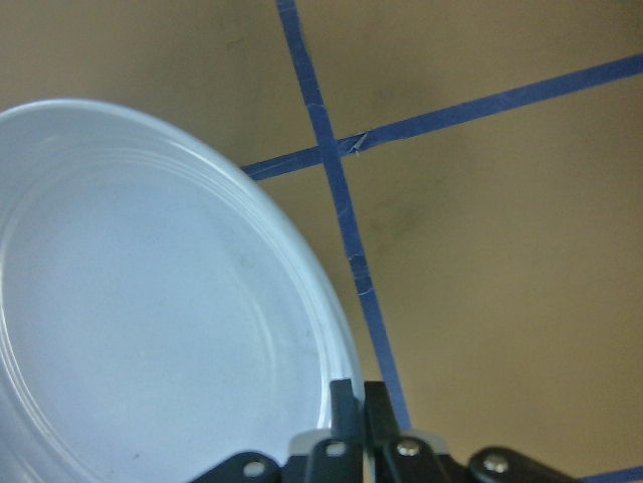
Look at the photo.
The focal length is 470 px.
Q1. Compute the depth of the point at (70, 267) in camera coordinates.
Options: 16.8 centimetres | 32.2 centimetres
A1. 16.8 centimetres

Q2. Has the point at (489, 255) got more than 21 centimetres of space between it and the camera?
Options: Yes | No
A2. Yes

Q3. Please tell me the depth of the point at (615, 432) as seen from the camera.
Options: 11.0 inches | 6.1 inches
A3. 11.0 inches

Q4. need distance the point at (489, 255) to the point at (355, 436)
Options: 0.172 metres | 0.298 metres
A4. 0.172 metres

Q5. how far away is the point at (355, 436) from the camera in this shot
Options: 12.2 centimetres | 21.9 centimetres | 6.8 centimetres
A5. 12.2 centimetres

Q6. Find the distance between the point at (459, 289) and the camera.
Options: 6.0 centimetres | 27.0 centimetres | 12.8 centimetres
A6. 27.0 centimetres

